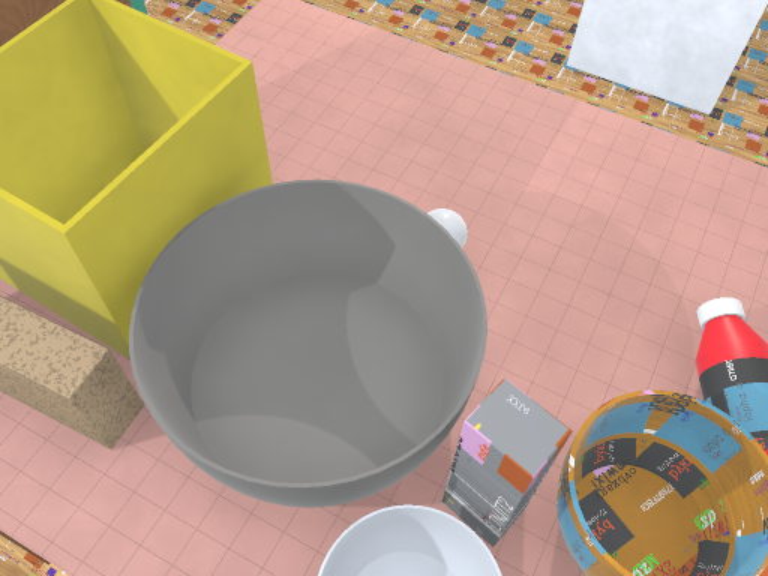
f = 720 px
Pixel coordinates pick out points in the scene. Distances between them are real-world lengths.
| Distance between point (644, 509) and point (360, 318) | 23.1 centimetres |
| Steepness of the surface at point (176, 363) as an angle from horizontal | 73 deg |
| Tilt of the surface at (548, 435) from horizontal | 0 deg |
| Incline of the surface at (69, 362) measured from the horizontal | 0 deg |
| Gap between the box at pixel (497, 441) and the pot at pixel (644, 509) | 0.9 centimetres |
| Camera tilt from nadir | 33 deg |
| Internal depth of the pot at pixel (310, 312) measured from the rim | 8.6 centimetres |
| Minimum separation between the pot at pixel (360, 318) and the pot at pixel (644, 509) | 6.3 centimetres |
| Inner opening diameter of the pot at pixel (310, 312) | 21.0 centimetres |
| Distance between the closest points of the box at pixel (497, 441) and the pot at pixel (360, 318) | 1.3 centimetres |
